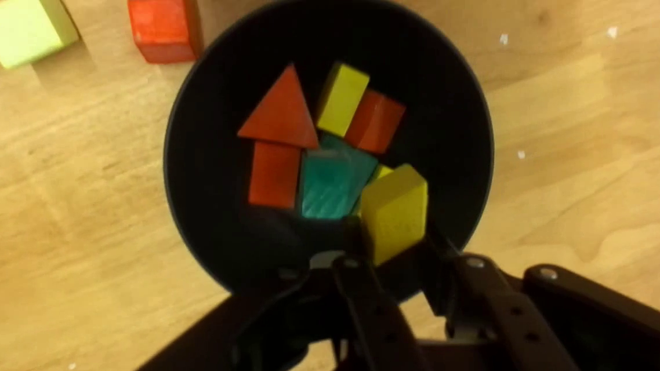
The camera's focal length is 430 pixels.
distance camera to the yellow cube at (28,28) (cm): 21.8
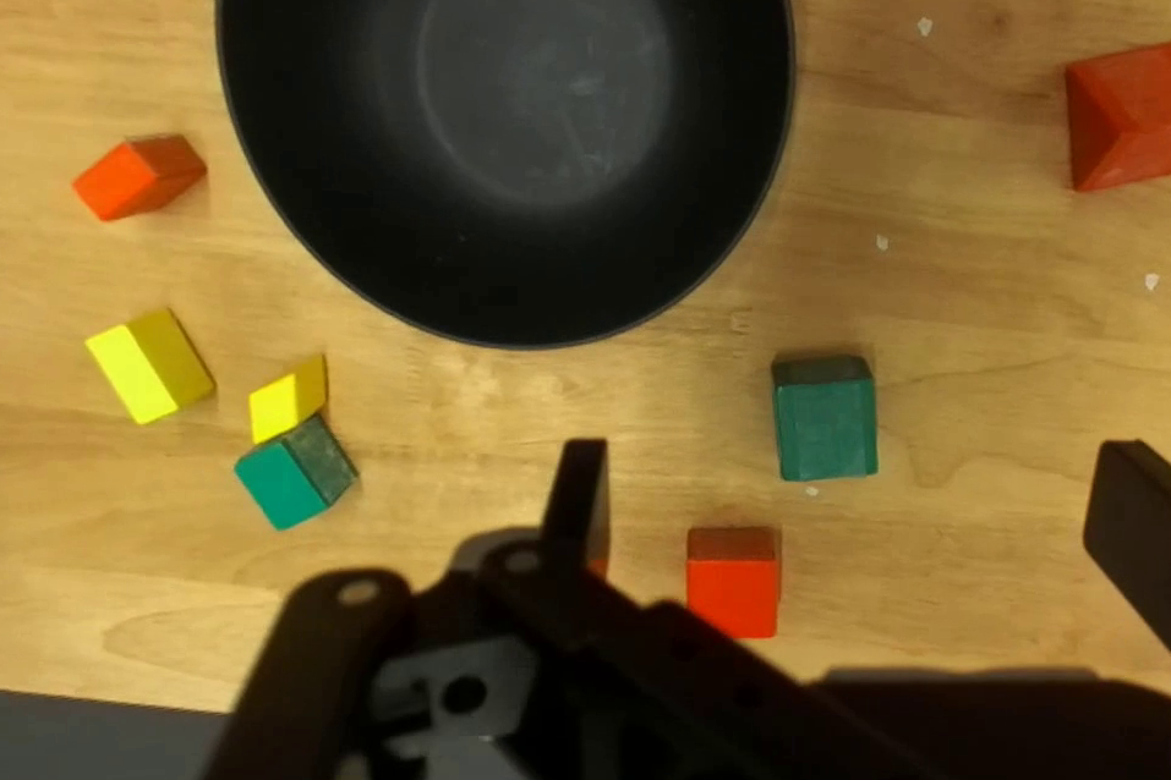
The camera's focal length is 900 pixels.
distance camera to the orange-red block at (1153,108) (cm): 29.4
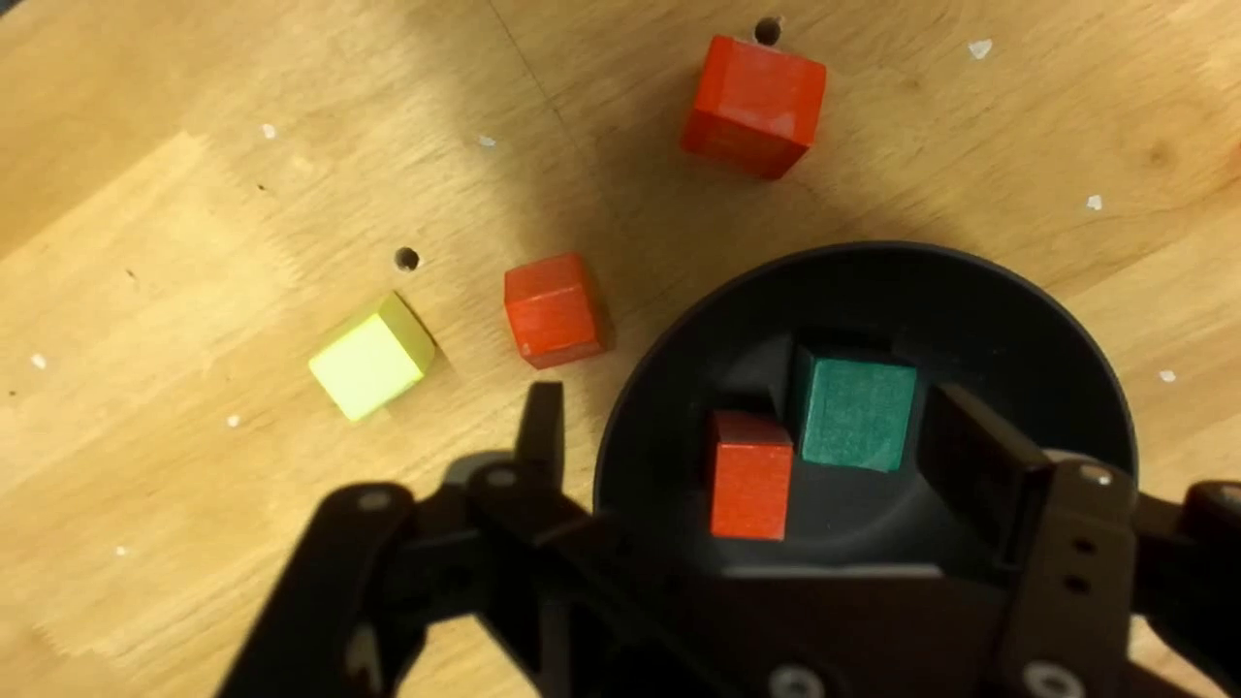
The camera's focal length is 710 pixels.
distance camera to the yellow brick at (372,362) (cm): 25.8
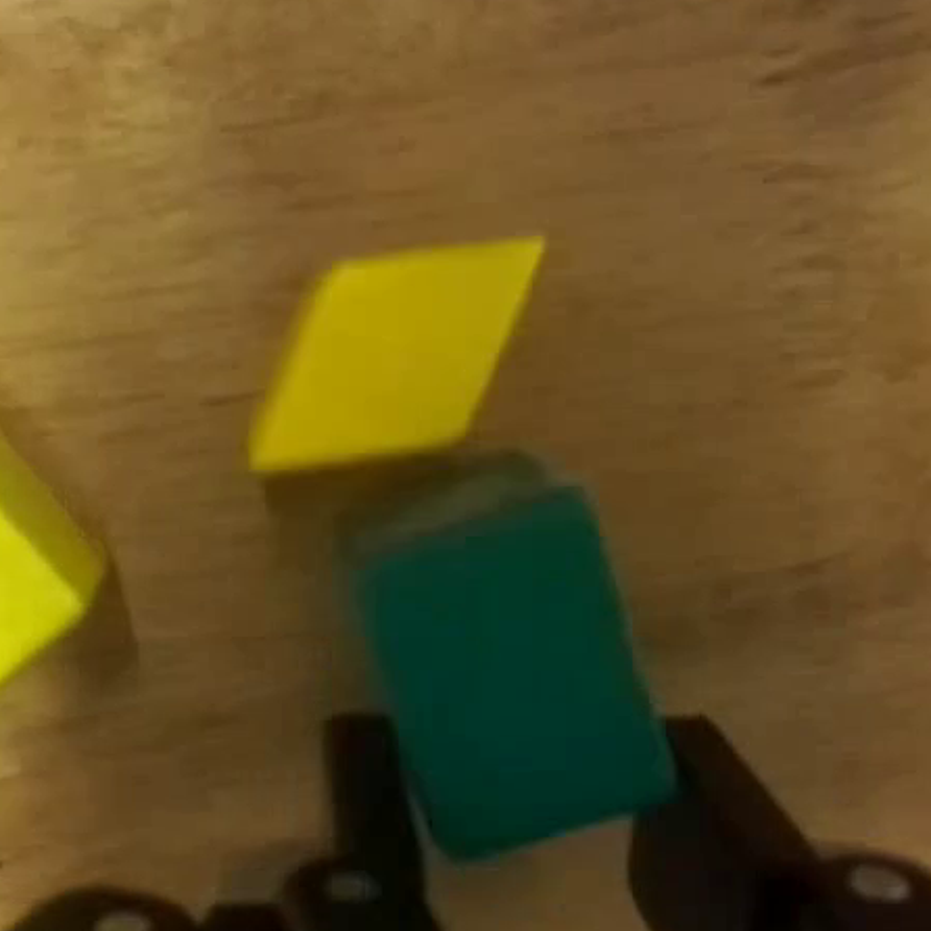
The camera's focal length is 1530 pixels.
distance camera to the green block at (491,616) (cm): 14.4
